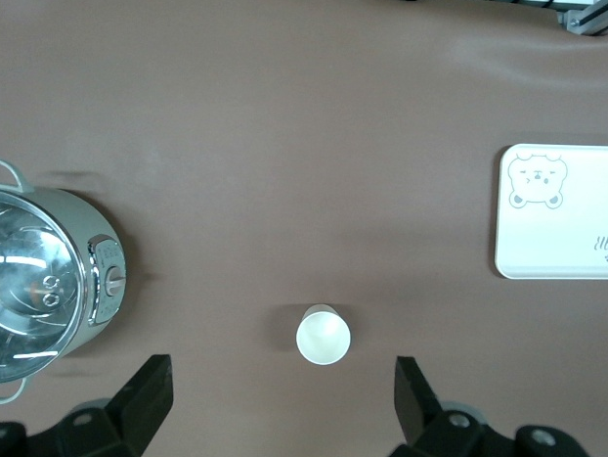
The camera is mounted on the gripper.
Is the gap between the camera and the spot at (366,229) smaller than 0.4 metres? True or false?
False

What is the direct line distance between the spot at (231,143) and the spot at (46,341)? Roughly is fine.
roughly 0.37 metres

depth of the tray at (569,248)
Roughly is fine.
I'd estimate 0.63 metres.

